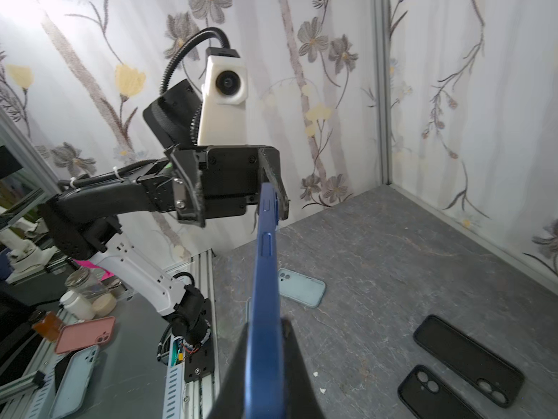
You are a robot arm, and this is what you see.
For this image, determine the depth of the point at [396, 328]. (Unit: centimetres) 54.5 centimetres
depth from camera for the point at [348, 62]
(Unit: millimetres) 743 millimetres
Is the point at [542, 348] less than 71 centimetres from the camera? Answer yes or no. yes
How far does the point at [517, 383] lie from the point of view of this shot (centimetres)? 43.2 centimetres
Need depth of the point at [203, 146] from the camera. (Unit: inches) 9.4 inches
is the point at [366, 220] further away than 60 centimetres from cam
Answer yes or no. yes
